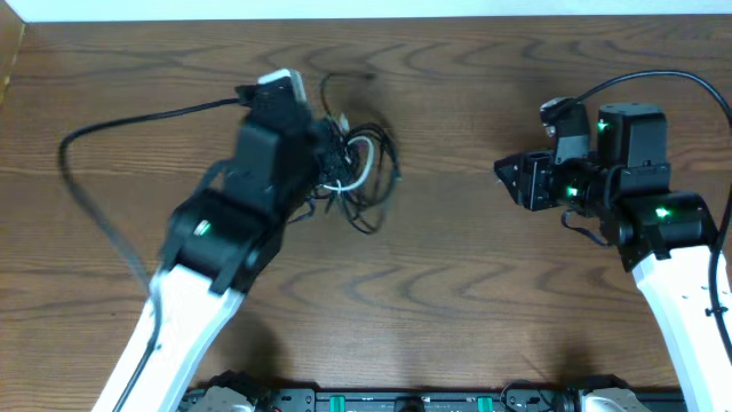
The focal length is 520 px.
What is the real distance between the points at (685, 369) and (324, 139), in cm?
40.0
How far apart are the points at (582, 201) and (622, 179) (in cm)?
8.3
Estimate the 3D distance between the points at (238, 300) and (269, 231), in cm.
6.4
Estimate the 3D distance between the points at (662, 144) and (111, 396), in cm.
53.6
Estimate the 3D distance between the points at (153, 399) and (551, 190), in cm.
47.6
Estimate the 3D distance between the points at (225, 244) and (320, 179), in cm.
18.7
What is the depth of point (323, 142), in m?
0.567
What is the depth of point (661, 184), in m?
0.522
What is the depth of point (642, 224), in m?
0.473
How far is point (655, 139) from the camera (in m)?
0.505
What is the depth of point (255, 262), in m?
0.441
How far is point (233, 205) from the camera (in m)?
0.447
